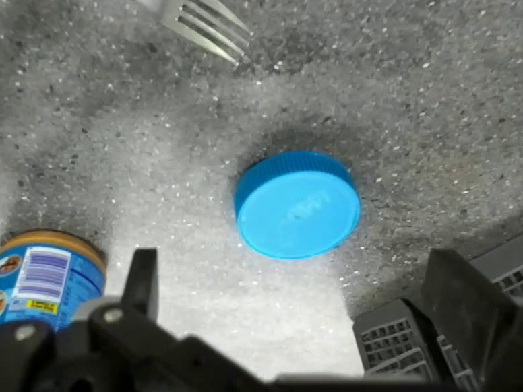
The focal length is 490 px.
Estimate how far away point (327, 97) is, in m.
0.251
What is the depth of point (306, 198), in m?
0.272
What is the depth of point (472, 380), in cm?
29.8
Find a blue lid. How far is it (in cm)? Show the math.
Location: (296, 195)
Opposite edges: (236, 220), (354, 190)
Apparent size = √((354 - 236)² + (220 - 190)²) = 122 px
Actual size ≈ 6.7 cm
Distance = focal length · actual size / apparent size = 490 · 6.7 / 122 = 26.9 cm
